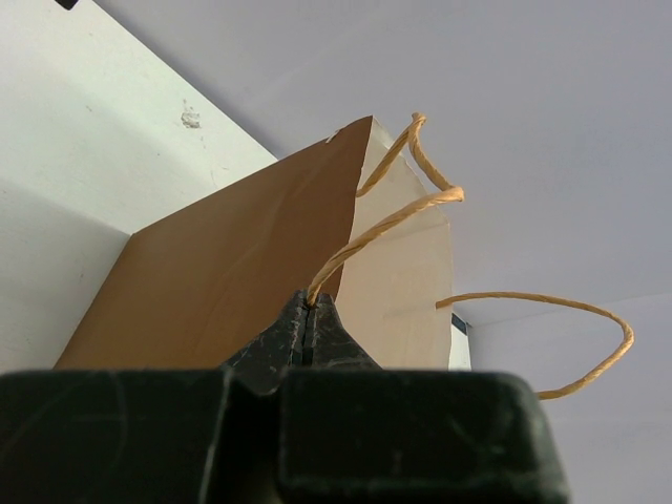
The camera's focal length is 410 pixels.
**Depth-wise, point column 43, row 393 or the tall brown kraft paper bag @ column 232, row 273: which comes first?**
point column 43, row 393

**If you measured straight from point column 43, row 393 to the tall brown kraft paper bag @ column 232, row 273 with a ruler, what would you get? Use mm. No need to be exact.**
198

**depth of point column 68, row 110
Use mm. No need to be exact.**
383

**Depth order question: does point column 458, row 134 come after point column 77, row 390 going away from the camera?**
yes

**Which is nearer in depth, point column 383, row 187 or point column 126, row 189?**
point column 383, row 187

